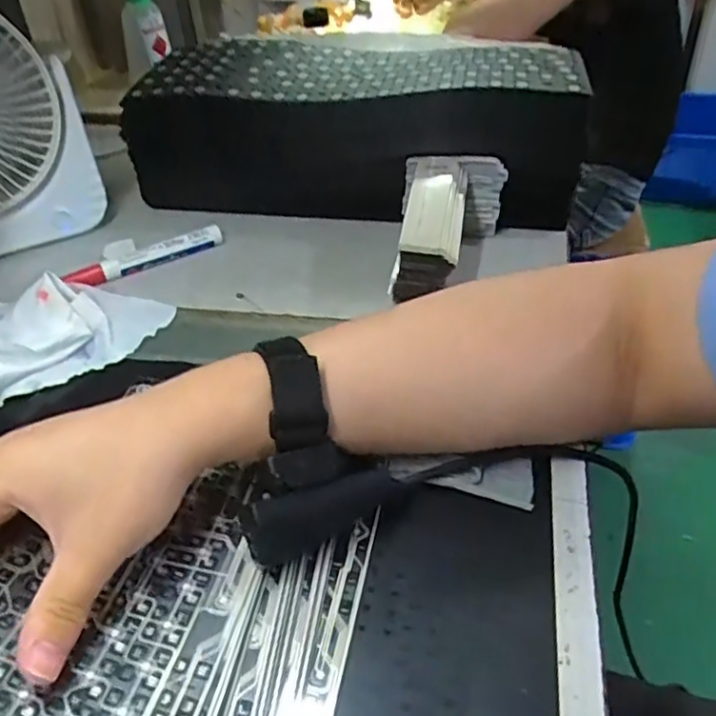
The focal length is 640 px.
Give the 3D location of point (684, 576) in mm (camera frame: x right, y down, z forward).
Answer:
(346, 232, 683)

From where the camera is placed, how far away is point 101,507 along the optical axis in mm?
266

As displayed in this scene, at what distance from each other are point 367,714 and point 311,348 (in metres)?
0.161

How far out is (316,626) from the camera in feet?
0.929

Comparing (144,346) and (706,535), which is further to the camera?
(706,535)

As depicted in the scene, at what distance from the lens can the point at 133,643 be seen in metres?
0.271

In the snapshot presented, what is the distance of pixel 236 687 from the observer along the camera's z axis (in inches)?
10.22

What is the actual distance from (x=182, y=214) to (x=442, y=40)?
0.414 m

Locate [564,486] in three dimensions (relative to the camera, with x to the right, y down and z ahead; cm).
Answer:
(10.8, 6.7, 33.7)

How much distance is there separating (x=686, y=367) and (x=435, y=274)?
0.597 feet

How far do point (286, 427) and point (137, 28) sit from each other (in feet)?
2.527

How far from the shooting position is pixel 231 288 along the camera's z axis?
19.89 inches

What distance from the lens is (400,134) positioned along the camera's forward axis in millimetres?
506

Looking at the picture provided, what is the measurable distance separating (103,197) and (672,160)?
241.6 cm

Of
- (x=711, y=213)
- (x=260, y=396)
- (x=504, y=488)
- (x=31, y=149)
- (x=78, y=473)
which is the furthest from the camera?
(x=711, y=213)

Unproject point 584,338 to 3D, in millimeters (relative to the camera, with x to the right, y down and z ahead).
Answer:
(111, -10, 315)

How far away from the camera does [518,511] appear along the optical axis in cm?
32.5

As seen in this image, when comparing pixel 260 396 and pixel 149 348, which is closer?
pixel 260 396

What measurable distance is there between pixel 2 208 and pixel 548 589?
1.657 ft

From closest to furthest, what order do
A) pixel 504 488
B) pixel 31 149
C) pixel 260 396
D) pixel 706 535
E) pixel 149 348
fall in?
1. pixel 260 396
2. pixel 504 488
3. pixel 149 348
4. pixel 31 149
5. pixel 706 535

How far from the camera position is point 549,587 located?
294 mm

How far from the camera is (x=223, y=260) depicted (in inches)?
20.96

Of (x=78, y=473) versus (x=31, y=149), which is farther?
(x=31, y=149)
